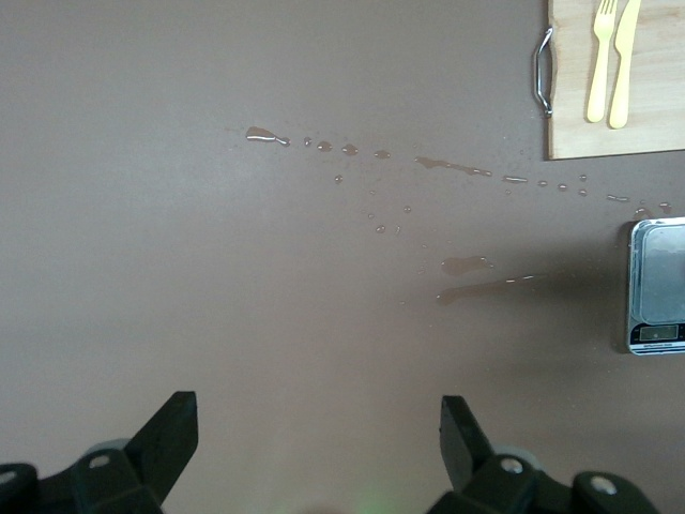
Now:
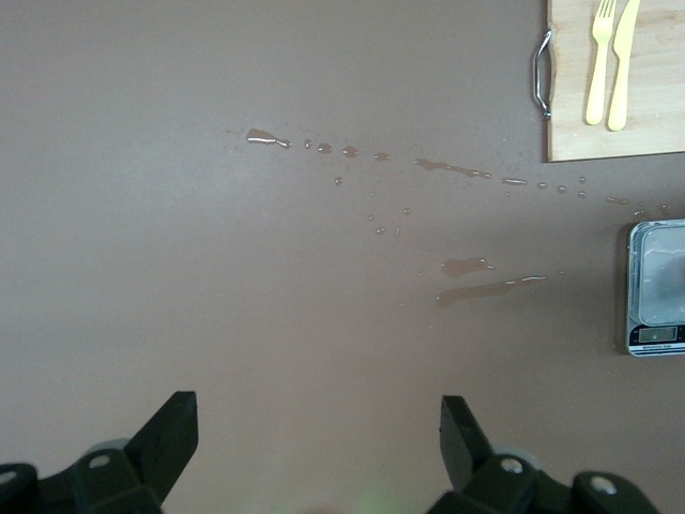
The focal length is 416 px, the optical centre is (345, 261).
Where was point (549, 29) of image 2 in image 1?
[550, 26]
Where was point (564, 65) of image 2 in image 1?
[565, 63]
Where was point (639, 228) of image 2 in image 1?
[640, 226]
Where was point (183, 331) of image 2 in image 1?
[182, 330]
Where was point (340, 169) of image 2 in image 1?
[340, 167]
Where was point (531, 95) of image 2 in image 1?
[532, 93]
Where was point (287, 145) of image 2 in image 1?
[286, 142]
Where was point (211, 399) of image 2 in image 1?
[211, 399]
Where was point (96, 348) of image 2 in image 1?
[95, 347]
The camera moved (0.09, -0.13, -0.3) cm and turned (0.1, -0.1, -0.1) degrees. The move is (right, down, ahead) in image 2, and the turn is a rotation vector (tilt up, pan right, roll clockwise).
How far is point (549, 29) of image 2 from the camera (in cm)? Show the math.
Same point in image 1: (550, 26)
Lens distortion: small
With the camera's turn undone = (550, 26) rotated by (-0.1, 0.1, 0.1) degrees = (551, 27)
Shift in x = 551 - 549 = 2 px, too small to triangulate
Depth by eye ≈ 55.7 cm
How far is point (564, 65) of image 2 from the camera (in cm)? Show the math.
Same point in image 1: (565, 63)
Lens distortion: small
With the camera's turn undone = (565, 63) rotated by (-0.1, 0.1, 0.1) degrees = (566, 64)
Shift in x = 566 - 564 = 2 px, too small to triangulate
Depth by eye ≈ 56.0 cm
